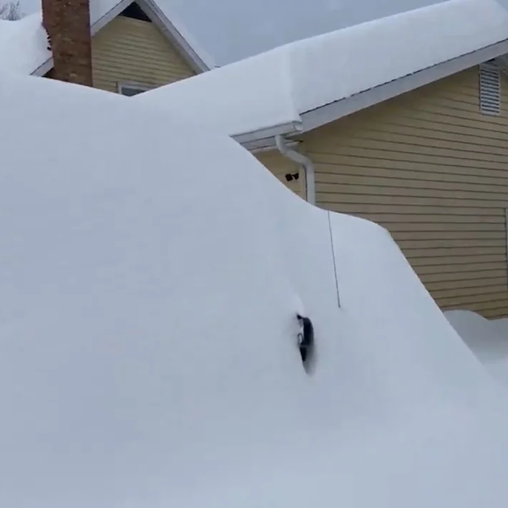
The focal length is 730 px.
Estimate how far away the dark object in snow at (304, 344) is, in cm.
445.3
